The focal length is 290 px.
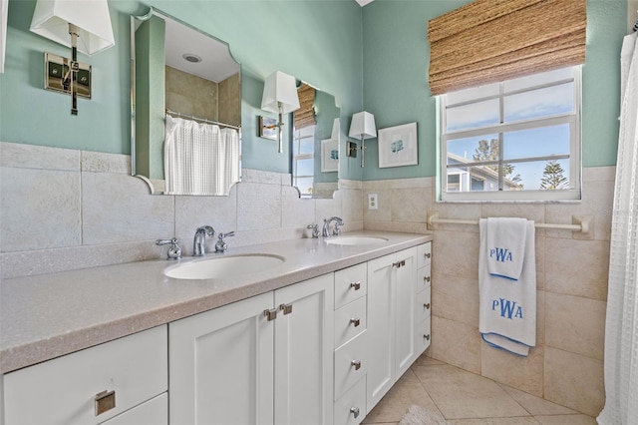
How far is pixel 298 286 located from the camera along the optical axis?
3.26 ft

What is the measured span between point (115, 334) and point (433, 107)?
2.14m

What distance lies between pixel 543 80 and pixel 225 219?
1.98 metres

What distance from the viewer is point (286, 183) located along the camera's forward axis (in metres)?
1.76

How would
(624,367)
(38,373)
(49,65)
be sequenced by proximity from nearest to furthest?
(38,373), (49,65), (624,367)

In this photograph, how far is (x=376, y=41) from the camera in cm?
234

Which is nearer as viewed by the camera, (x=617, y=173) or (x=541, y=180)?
(x=617, y=173)

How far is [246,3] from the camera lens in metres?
1.55

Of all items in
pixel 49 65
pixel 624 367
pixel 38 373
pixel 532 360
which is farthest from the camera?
pixel 532 360

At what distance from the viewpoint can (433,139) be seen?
2.04 meters

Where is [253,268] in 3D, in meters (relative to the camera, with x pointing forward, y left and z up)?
(1.31, 0.30, -0.26)

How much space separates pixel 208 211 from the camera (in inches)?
54.1

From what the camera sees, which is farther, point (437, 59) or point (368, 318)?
point (437, 59)

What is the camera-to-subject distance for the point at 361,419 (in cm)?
134

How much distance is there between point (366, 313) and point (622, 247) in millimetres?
1215

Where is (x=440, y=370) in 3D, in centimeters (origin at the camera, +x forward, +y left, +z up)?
(194, -81, -106)

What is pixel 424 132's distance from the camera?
6.84 ft

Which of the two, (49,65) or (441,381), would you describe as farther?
(441,381)

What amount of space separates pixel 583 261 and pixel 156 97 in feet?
7.28

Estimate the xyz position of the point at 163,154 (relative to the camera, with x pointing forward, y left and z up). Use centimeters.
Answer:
(122, 65, 25)

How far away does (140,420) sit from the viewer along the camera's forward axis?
2.02 ft

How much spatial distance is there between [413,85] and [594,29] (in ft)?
3.18

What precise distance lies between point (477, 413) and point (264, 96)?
81.3 inches
